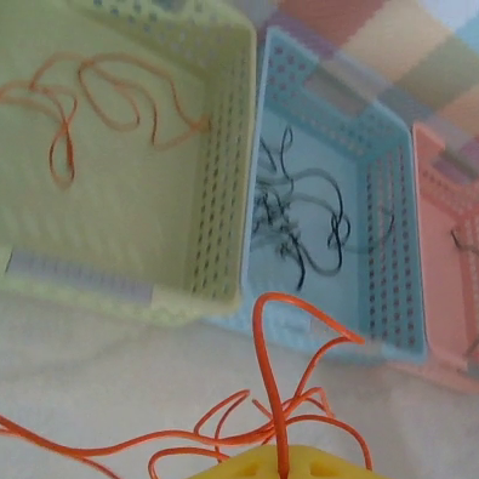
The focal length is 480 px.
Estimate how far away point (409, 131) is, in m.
0.55
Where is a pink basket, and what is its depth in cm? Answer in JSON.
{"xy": [458, 203], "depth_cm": 68.2}
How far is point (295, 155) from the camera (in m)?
0.54
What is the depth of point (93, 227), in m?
0.36
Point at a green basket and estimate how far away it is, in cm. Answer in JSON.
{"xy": [140, 241], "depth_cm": 38.6}
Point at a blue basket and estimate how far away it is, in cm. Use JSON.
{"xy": [348, 136], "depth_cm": 56.6}
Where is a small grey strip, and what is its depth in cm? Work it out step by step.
Position in the image: (24, 263)
Opposite edges: (9, 260), (151, 293)
Apparent span = sqrt((151 - 9)^2 + (293 - 260)^2) = 146 px
Physical span: about 7.8 cm
Distance from the camera = focal length * physical span / apparent span = 480 * 7.8 / 146 = 25.6 cm
